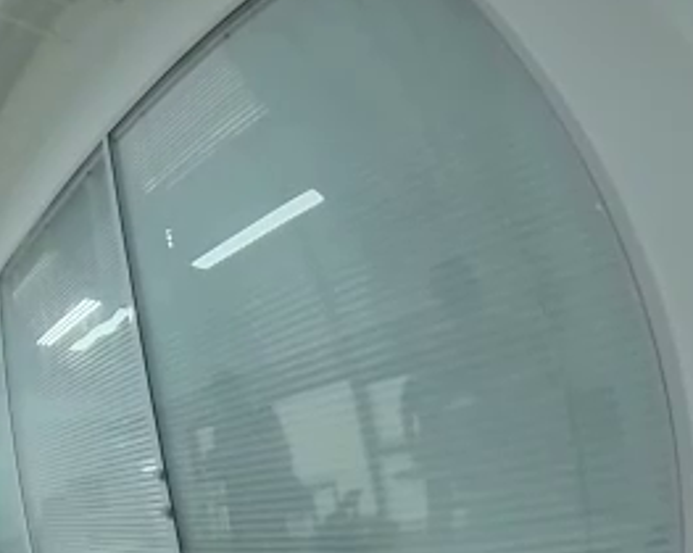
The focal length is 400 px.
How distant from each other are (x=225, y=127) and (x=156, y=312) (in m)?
0.520

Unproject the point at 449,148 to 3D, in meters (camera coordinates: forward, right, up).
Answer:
(0.789, 0.191, 0.233)

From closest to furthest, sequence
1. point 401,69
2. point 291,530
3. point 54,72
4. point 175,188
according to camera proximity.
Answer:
point 291,530
point 401,69
point 175,188
point 54,72

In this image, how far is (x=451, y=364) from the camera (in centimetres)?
70.1

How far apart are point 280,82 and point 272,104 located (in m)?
0.056

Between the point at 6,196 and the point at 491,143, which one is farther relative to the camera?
the point at 6,196

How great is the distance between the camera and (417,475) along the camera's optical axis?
67.0cm

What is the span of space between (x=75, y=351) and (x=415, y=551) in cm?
120.3

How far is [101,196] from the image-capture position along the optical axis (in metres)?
1.218

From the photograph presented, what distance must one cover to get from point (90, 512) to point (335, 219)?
1.175 metres

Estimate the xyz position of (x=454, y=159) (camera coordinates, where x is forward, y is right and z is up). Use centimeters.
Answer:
(78.1, 19.7, 21.2)

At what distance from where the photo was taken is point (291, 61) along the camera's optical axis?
980mm

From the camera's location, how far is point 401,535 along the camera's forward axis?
0.647 meters

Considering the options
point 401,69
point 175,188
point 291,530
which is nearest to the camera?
point 291,530

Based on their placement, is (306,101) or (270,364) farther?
(306,101)

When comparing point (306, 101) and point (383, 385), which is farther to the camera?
point (306, 101)

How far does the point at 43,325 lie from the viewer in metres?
1.256

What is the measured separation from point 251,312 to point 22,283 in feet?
4.267

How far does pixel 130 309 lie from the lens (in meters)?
1.038

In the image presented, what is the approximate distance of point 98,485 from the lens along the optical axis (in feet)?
3.131

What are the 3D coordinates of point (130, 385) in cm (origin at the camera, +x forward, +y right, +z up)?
(98.1, -60.0, -29.1)

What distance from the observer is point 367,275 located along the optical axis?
79.5 cm

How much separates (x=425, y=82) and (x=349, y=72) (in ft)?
0.570
